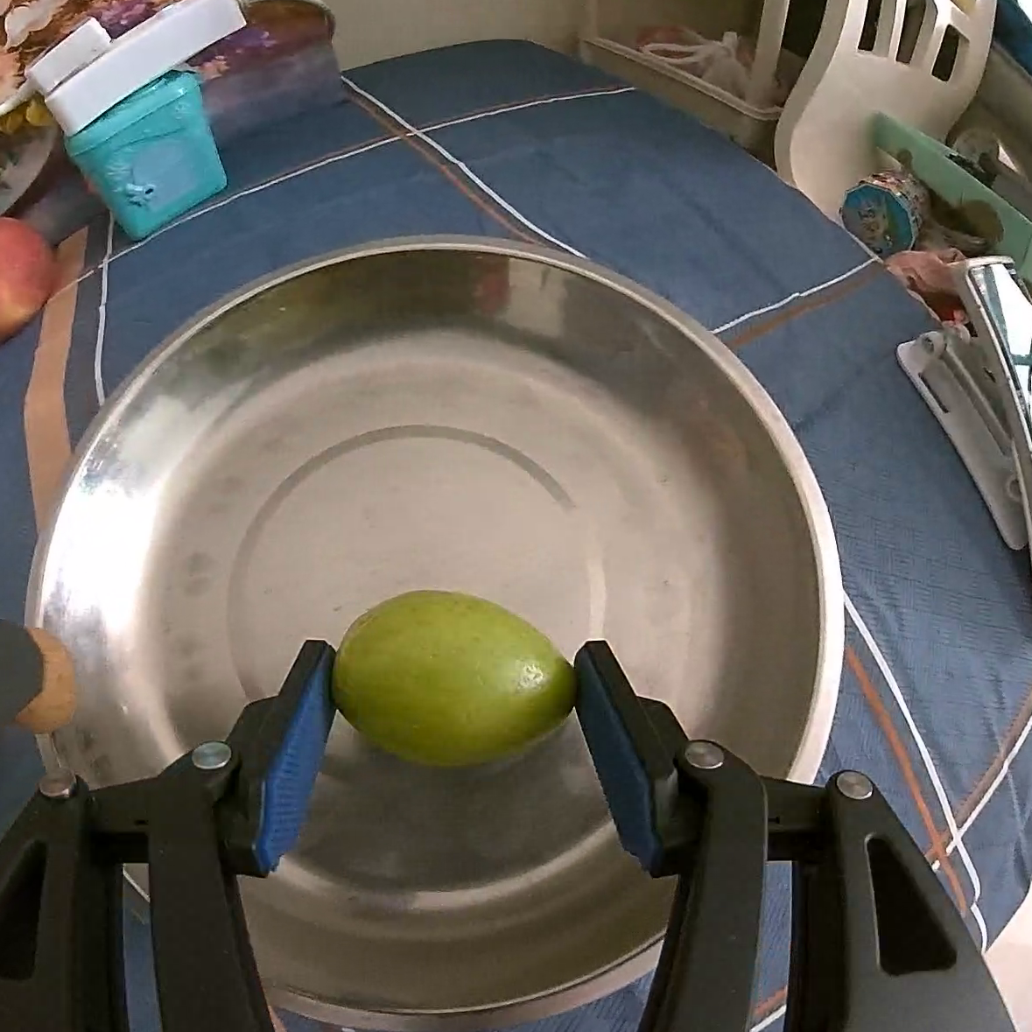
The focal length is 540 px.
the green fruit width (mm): 50
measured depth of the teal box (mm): 209
